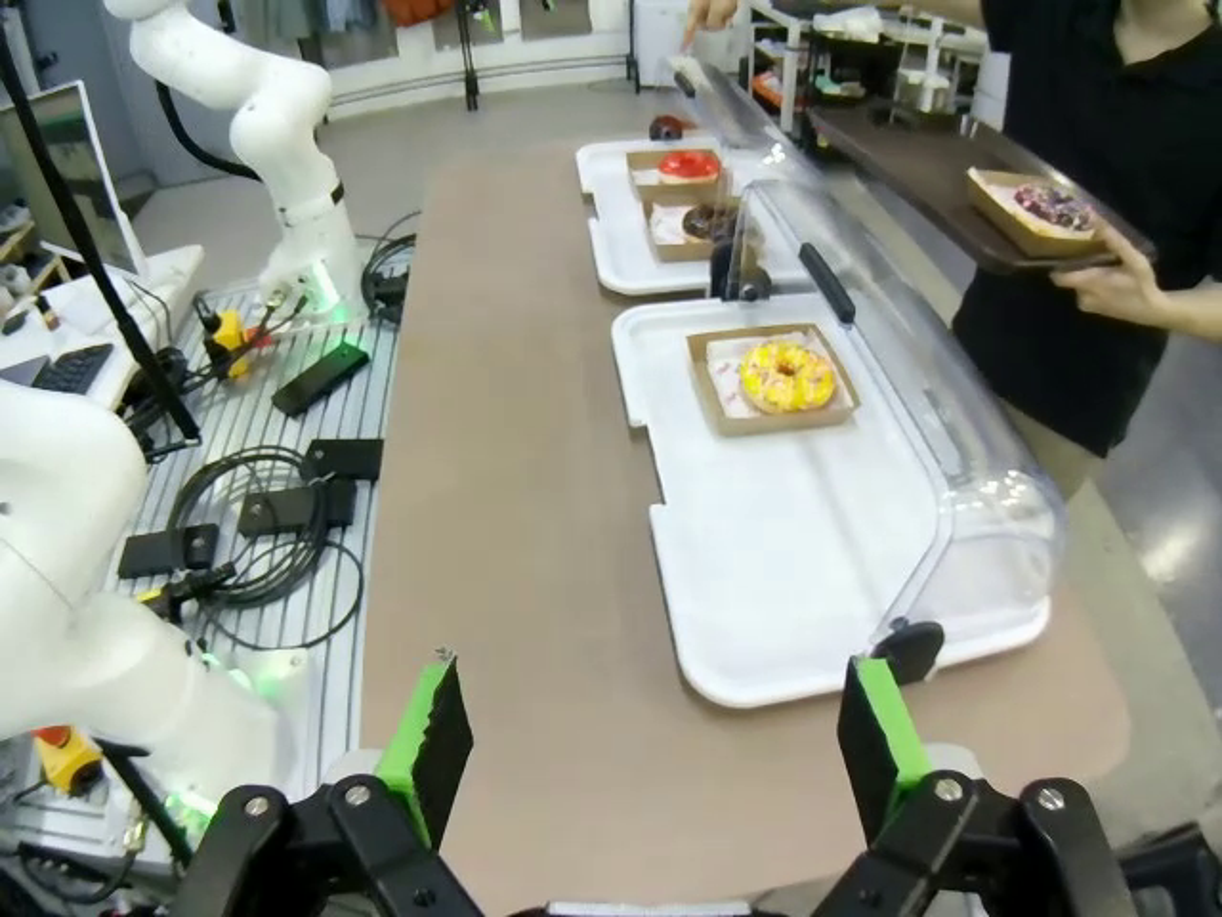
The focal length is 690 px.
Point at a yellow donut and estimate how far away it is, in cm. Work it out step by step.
Location: (787, 377)
Edges: (742, 381), (833, 371)
Apparent size = sqrt((833 - 742)^2 + (381 - 371)^2) = 92 px
Physical size ≈ 9.2 cm
Depth = focal length * physical size / apparent size = 690 * 9.2 / 92 = 69.0 cm
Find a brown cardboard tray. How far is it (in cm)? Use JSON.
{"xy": [829, 415], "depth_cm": 63.0}
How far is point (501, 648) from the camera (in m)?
0.508
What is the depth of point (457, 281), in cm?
85.1
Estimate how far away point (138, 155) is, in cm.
325.4
